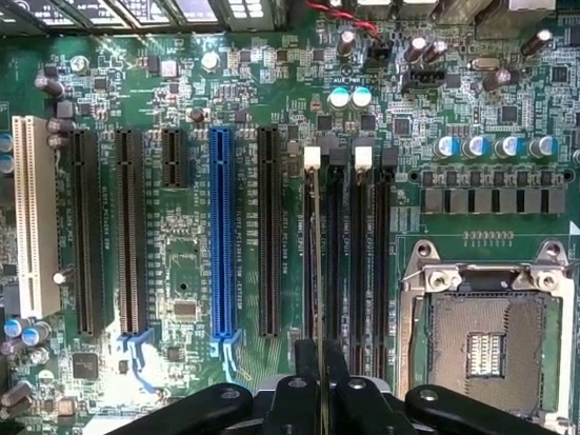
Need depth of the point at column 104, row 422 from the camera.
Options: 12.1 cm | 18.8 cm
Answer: 18.8 cm
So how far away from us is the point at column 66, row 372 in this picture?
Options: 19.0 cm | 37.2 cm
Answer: 19.0 cm
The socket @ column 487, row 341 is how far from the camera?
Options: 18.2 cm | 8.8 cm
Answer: 18.2 cm
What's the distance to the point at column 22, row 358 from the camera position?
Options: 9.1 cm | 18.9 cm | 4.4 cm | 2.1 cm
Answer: 18.9 cm
